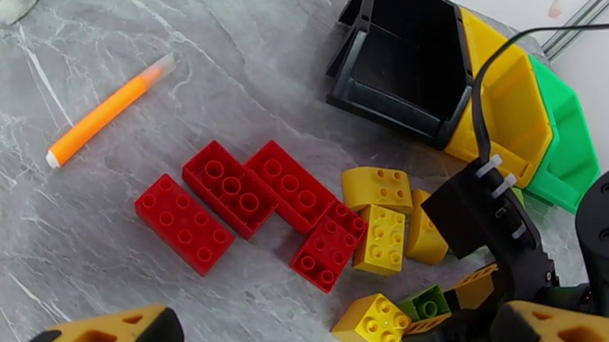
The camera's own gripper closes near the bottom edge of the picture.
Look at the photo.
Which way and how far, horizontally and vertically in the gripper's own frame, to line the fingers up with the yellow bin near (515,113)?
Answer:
right: 0.215 meters, then down: 0.066 meters
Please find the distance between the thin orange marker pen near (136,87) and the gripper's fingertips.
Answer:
~0.241 meters
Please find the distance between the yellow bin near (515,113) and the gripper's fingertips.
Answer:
~0.393 meters
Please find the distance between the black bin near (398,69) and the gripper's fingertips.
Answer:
~0.349 meters
